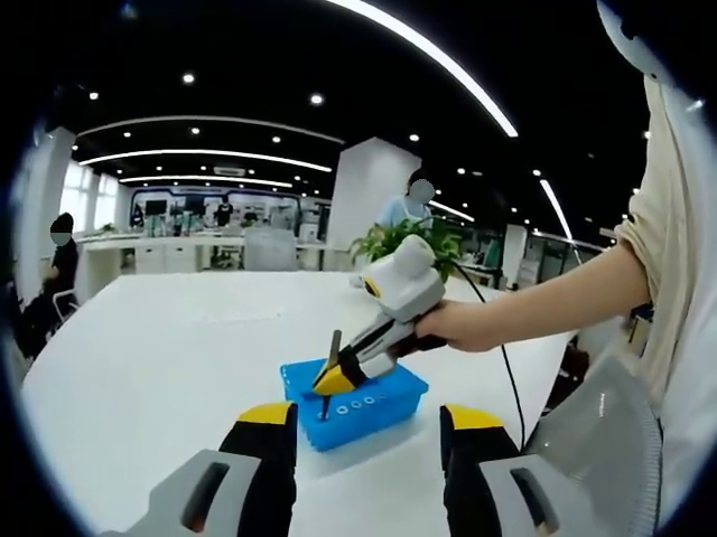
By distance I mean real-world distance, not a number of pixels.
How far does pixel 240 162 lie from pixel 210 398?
5.57 m

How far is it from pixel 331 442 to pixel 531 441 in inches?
11.34

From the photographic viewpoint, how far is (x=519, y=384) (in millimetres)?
400

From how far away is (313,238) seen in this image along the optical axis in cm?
334.5

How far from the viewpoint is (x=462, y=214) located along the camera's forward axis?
4.70 metres

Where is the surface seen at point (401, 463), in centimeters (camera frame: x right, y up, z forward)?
(3.4, -19.7, 21.6)

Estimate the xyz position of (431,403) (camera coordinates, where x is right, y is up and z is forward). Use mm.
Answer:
(94, -179, 337)

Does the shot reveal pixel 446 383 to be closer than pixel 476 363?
Yes

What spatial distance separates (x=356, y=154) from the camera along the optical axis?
317.2cm

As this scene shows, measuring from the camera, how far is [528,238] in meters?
4.45

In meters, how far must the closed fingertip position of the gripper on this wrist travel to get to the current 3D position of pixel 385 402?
0.15

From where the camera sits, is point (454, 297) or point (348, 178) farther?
point (348, 178)

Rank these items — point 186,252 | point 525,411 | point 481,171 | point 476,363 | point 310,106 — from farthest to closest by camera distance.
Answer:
1. point 481,171
2. point 310,106
3. point 186,252
4. point 476,363
5. point 525,411

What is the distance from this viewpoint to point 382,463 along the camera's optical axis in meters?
0.21

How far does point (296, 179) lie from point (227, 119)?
2.48m

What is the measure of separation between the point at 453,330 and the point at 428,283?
56mm

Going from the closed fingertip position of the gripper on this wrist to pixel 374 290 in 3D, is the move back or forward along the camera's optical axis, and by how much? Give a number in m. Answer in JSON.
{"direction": "forward", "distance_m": 0.135}

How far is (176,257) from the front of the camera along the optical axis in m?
1.79

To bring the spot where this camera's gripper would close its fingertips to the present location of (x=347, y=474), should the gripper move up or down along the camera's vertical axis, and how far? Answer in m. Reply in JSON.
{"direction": "down", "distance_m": 0.135}

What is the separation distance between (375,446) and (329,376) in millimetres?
107

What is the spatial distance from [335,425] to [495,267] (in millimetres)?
2014

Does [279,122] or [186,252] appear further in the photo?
[279,122]

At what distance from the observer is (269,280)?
3.065ft

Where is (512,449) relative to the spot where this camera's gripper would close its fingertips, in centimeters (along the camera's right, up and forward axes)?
(4.7, 0.2, -5.6)

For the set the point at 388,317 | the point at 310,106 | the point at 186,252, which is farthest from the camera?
the point at 310,106

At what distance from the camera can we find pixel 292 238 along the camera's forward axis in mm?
1868

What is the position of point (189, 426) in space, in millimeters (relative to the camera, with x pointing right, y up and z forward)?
(-220, -164, 185)
